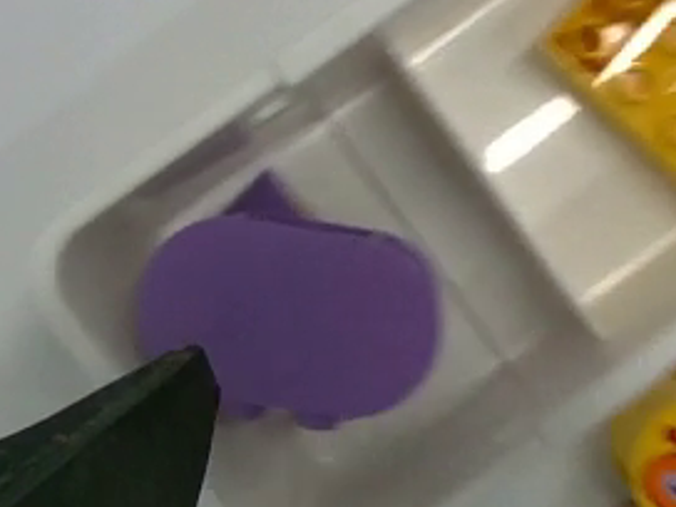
distance from the surface at [642, 227] to the purple brick at [289, 314]: 0.103 m
the yellow brick at [672, 110] camera depth: 0.224 m
depth of the surface at [316, 60]: 0.200 m
sensor-to-purple brick at [289, 314] distance: 0.203 m
larger camera distance the surface at [175, 493] or the surface at [483, 75]: the surface at [483, 75]
lens-to-surface at [607, 463] distance: 0.258 m
viewer distance to the surface at [597, 311]: 0.249 m
